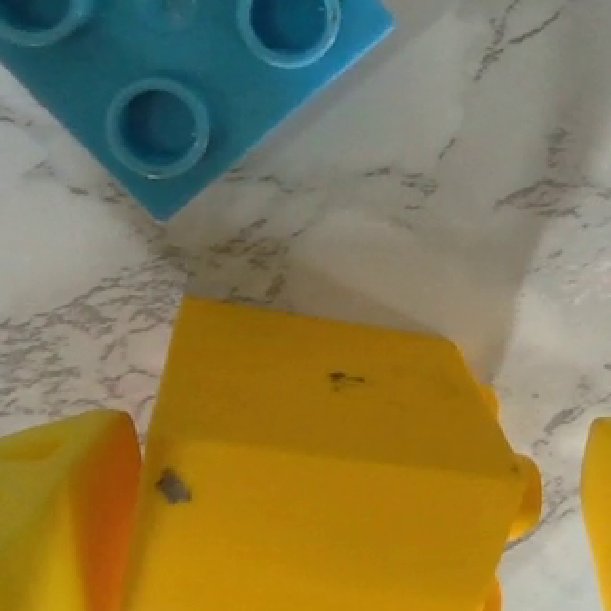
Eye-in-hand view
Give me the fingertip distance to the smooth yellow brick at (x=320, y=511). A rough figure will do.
0.02 meters
